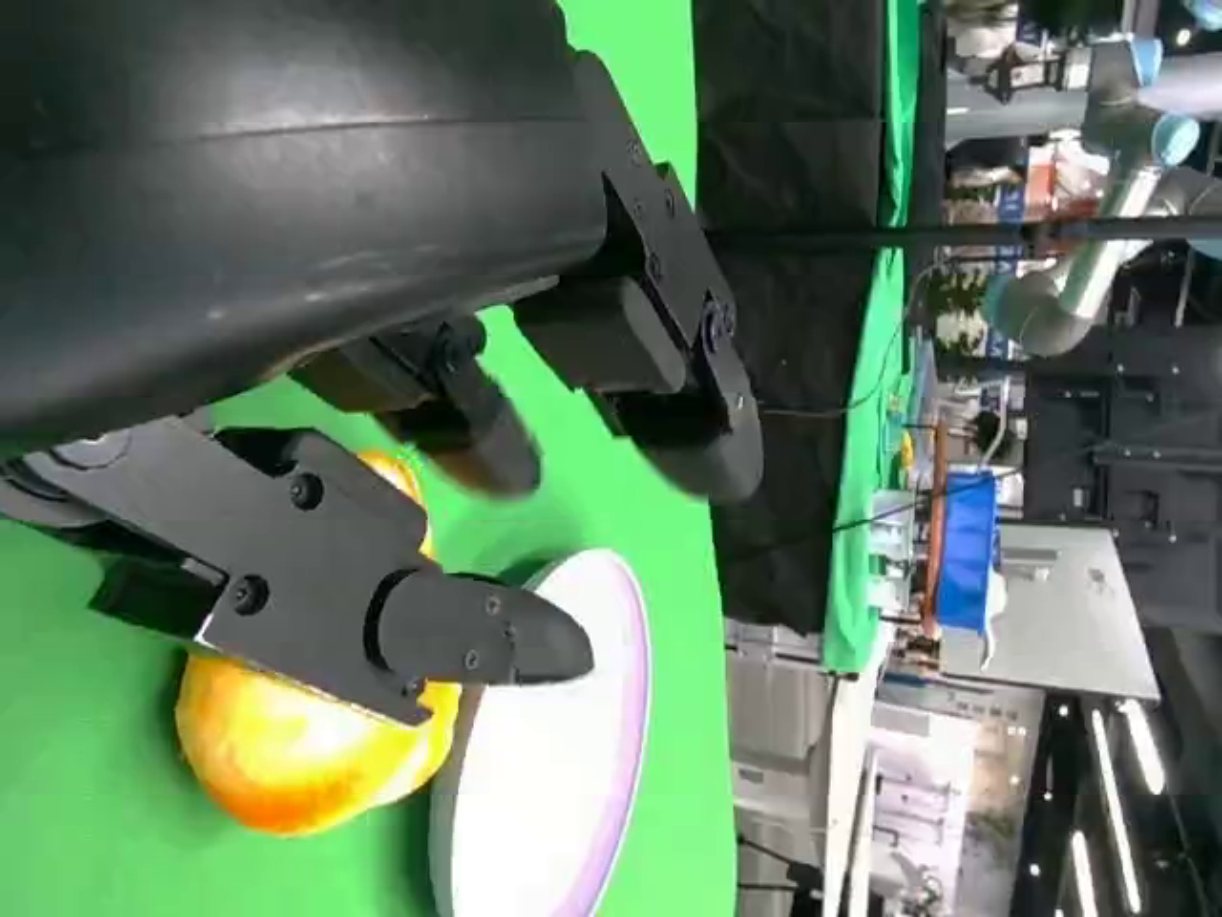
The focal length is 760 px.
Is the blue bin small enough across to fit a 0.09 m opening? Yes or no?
yes
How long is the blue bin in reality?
0.245 m end to end.
